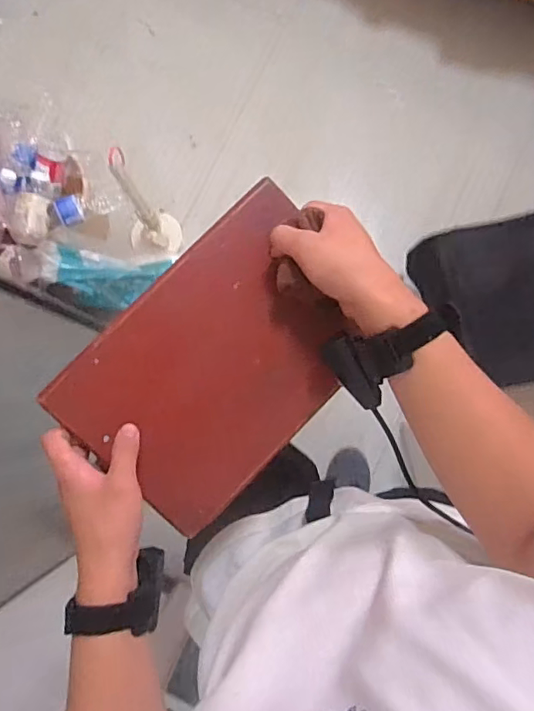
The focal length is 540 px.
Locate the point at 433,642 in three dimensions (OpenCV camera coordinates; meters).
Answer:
(0.082, 0.141, 0.267)

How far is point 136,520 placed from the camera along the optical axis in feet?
1.43

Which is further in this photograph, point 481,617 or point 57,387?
point 57,387

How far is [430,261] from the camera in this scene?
124.7 cm

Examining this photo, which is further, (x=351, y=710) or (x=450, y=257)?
(x=450, y=257)

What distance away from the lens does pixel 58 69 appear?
4.945 feet

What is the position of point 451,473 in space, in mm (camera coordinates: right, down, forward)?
(146, 94, 431)

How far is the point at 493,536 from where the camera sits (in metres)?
0.41

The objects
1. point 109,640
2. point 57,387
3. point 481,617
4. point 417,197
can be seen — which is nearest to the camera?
point 481,617

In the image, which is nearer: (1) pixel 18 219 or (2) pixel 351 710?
(2) pixel 351 710

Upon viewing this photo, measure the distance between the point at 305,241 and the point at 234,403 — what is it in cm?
17.0

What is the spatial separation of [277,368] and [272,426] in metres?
0.06

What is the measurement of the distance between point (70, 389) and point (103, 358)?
0.04m

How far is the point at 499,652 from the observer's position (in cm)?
24.6

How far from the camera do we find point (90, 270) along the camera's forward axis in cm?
124.6

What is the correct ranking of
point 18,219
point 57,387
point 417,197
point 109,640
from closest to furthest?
point 109,640 → point 57,387 → point 18,219 → point 417,197

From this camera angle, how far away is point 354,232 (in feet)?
1.48

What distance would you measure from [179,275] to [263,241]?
8.3cm

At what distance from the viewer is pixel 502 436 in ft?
1.32

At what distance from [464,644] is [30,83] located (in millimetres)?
1696

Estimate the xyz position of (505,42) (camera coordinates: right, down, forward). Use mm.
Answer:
(630, -829, 1440)

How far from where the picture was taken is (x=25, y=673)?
745mm

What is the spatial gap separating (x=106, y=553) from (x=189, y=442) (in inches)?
4.93
